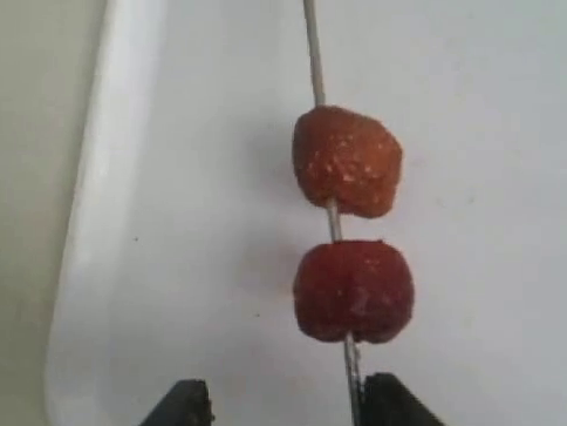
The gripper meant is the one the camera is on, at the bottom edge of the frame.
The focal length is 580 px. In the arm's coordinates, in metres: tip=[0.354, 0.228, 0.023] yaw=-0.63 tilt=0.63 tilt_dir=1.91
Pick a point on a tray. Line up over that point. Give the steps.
Tray: at (517, 105)
Going straight down, the gripper lands at: (352, 387)
Gap right in the image ≈ 0.038 m
Gap up in the image ≈ 0.071 m
Image right, in the arm's axes = (cos(yaw), sin(yaw)) = (cos(-0.63), sin(-0.63)) = (0.808, -0.589)
Image up, in the arm's axes = (-sin(yaw), cos(yaw)) = (0.589, 0.808)
Move = gap right × image right + gap up × image up = 0.038 × (0.808, -0.589) + 0.071 × (0.589, 0.808) = (0.073, 0.035) m
New position = tip + move = (0.354, 0.228) + (0.073, 0.035) = (0.427, 0.263) m
Length of the move = √(0.073² + 0.035²) = 0.081 m
Already lined up (within 0.02 m)? 0.081 ≥ 0.02, so no
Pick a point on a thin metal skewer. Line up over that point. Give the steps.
Thin metal skewer: at (357, 399)
Going straight down, the gripper lands at: (352, 387)
Gap right in the image ≈ 0.015 m
Gap up in the image ≈ 0.007 m (measured parallel to the ground, though from here the point appears below the landing spot)
Image right, in the arm's axes = (cos(yaw), sin(yaw)) = (cos(-0.63), sin(-0.63)) = (0.808, -0.589)
Image up, in the arm's axes = (-sin(yaw), cos(yaw)) = (0.589, 0.808)
Move = gap right × image right + gap up × image up = 0.015 × (0.808, -0.589) + 0.007 × (0.589, 0.808) = (0.016, -0.003) m
New position = tip + move = (0.354, 0.228) + (0.016, -0.003) = (0.370, 0.225) m
Length of the move = √(0.016² + (-0.003)²) = 0.016 m
Already lined up (within 0.02 m)? 0.016 < 0.02, so yes
